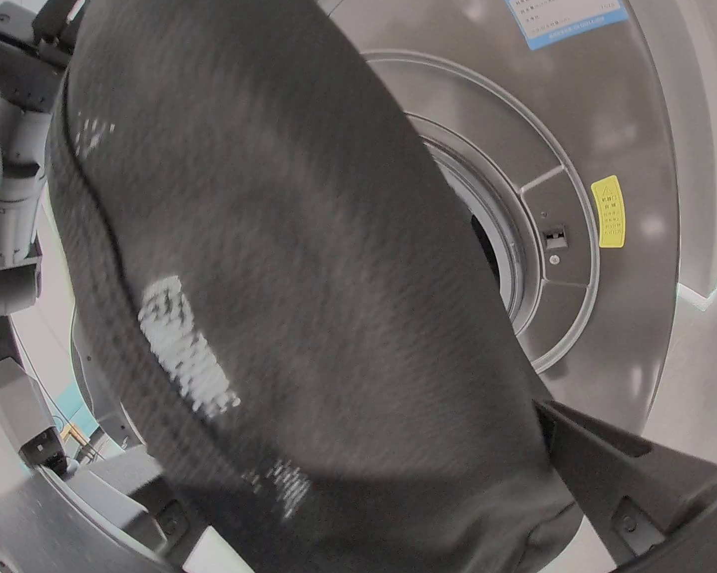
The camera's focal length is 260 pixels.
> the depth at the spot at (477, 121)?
The z-distance from the camera to the spot at (477, 121) is 15.3 centimetres.
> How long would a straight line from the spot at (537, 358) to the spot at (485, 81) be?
Measured point to point, the spot at (537, 358) and the spot at (485, 81) are 28.5 centimetres apart.
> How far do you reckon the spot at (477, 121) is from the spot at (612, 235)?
In the real scene, the spot at (477, 121) and the spot at (612, 235) are separated by 13.1 centimetres, point to point.
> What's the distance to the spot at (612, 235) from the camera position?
In this image, the depth of the spot at (612, 235) is roughly 12.8 centimetres.
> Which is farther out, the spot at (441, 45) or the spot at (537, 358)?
Of the pair the spot at (441, 45) and the spot at (537, 358), the one farther out is the spot at (537, 358).
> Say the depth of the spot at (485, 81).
The camera sees the spot at (485, 81) at a depth of 12.7 centimetres.
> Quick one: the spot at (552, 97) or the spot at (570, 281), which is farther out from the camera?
Measured from the camera, the farther of the spot at (570, 281) and the spot at (552, 97) is the spot at (570, 281).
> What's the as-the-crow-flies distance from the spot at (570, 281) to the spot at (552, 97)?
As the crow flies, the spot at (570, 281) to the spot at (552, 97) is 14.9 centimetres.
